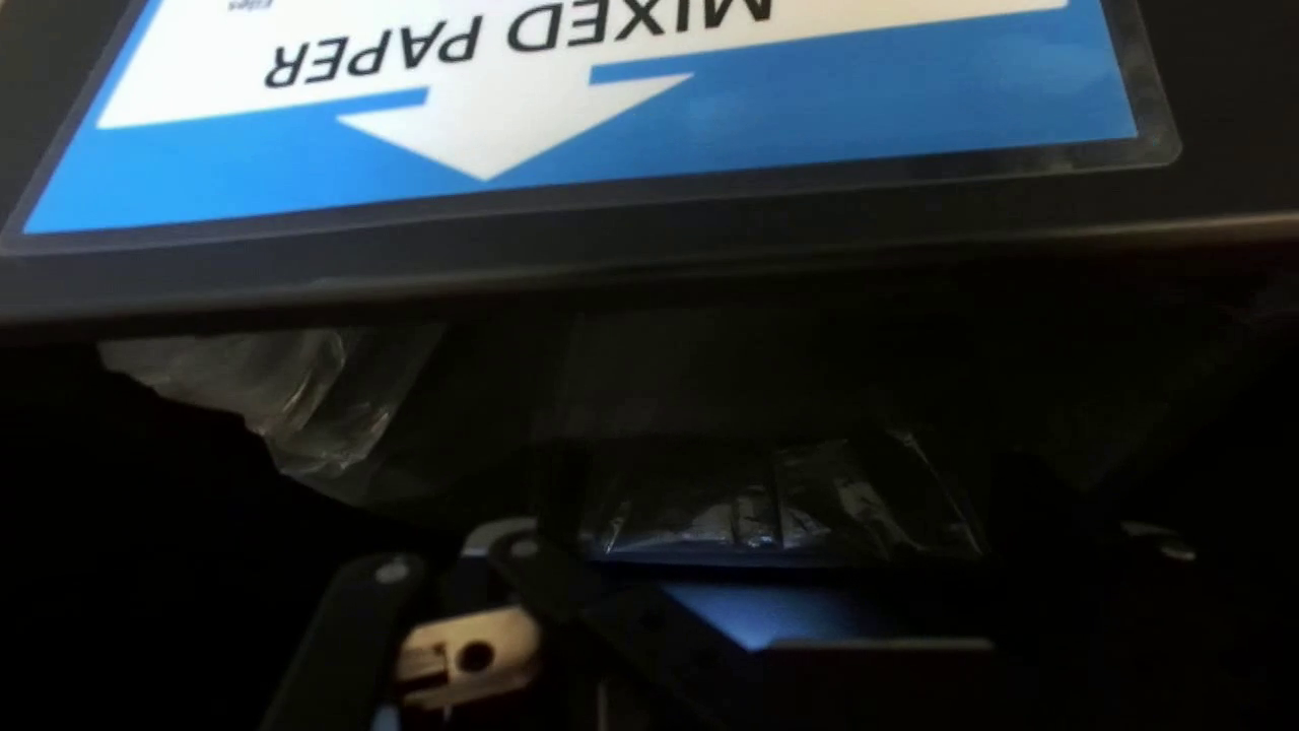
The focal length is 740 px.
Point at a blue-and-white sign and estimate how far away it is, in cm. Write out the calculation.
Location: (281, 105)
Opposite edges: (84, 118), (1109, 35)
Apparent span = √((1109 - 84)² + (118 - 35)²) = 1028 px
Physical span ≈ 27.1 cm
Distance from the camera = focal length × physical span / apparent span = 740 × 27.1 / 1028 = 19.5 cm
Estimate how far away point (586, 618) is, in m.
0.091
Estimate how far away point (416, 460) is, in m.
0.408
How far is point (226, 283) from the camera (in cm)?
18.3
